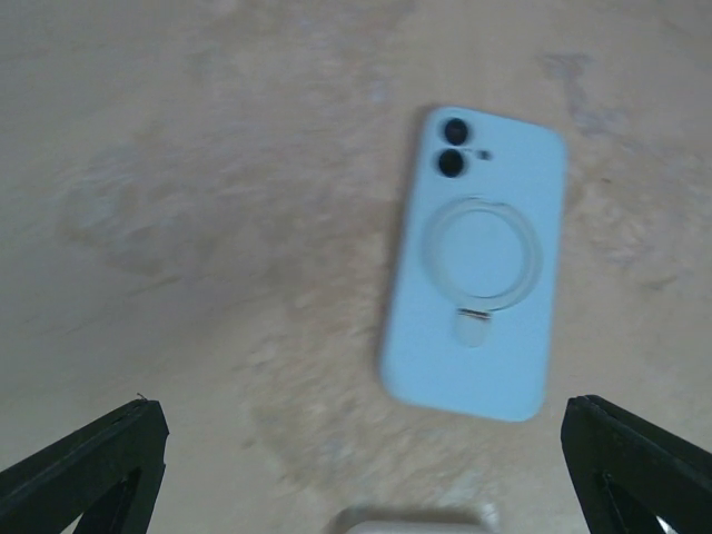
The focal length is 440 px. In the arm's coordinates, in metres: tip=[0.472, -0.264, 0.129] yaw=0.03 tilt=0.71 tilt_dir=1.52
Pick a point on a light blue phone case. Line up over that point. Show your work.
Light blue phone case: at (468, 327)
Spot straight below the gripper: (349, 402)
Gap right in the image ≈ 0.056 m
Gap up in the image ≈ 0.033 m
Image right, in the arm's axes = (cos(yaw), sin(yaw)) = (cos(0.03), sin(0.03)) = (1.000, 0.030)
Image up, in the arm's axes = (-sin(yaw), cos(yaw)) = (-0.030, 1.000)
Move = gap right × image right + gap up × image up = 0.056 × (1.000, 0.030) + 0.033 × (-0.030, 1.000) = (0.055, 0.035) m
Target = tip + move = (0.472, -0.264) + (0.055, 0.035) = (0.527, -0.229) m
Distance to move = √(0.055² + 0.035²) = 0.065 m
Lined up before moving (within 0.02 m)? 0.065 ≥ 0.02, so no
